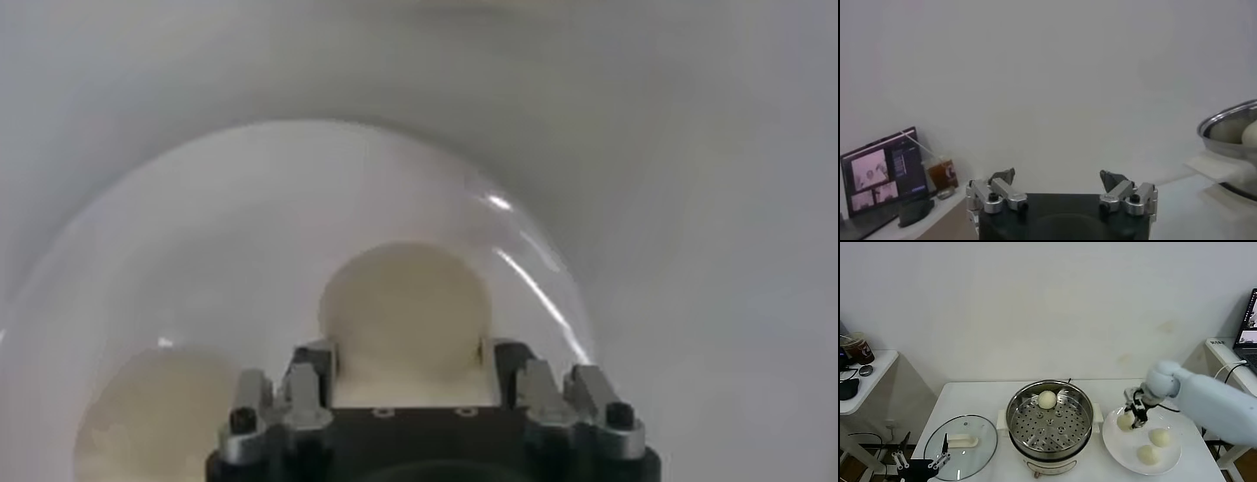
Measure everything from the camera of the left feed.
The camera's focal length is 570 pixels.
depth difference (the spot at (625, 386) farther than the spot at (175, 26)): 2.6 inches
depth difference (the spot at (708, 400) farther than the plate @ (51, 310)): 3.4 inches
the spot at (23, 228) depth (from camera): 10.2 inches
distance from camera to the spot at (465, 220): 11.7 inches
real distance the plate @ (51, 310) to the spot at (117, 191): 2.5 inches
